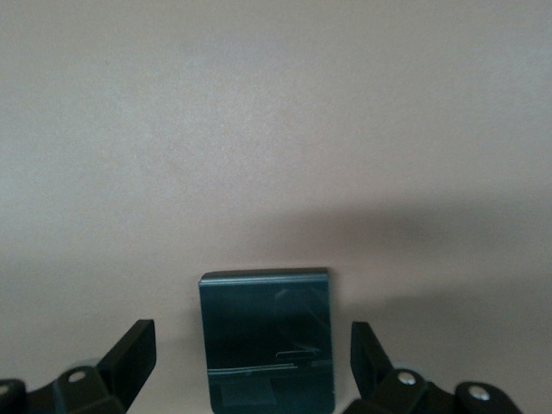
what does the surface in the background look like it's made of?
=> Smooth, matte material, maybe painted or laminate
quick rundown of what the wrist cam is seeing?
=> A dark, glossy rectangular object with rounded corners sits at the bottom center, between two black gripper fingers. The rest of the view is a plain, pale greyish-beige surface with soft shadows on the right.
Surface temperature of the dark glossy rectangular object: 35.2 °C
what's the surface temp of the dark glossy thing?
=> Its surface temperature is 35.2 °C.
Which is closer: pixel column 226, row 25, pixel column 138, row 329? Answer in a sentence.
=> Of pixel column 138, row 329 and pixel column 226, row 25, the one nearer the lens is pixel column 138, row 329.
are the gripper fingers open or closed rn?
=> Open, spread apart
